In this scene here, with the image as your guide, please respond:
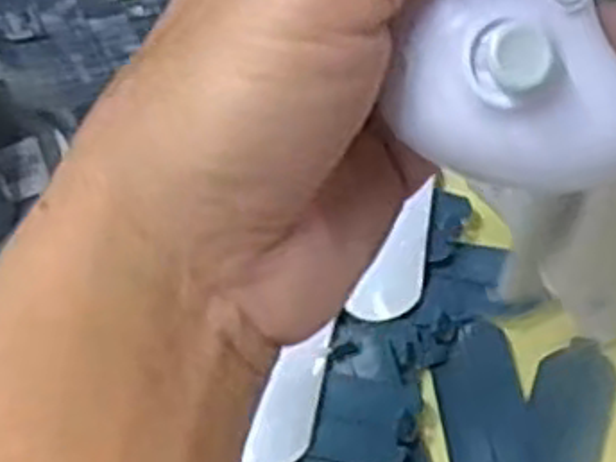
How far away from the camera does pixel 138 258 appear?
0.226 m

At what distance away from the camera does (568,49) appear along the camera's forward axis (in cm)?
23.9

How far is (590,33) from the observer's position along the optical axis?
0.797 ft

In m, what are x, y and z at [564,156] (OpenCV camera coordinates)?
(0.061, -0.017, 0.246)

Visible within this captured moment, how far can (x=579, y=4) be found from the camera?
23.9cm

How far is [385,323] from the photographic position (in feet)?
1.444

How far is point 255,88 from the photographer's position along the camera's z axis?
212mm

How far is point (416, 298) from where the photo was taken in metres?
0.451

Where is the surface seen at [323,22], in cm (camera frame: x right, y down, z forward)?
(0.4, -4.1, 21.2)

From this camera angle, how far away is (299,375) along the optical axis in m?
0.435

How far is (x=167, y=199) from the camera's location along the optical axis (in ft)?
0.731
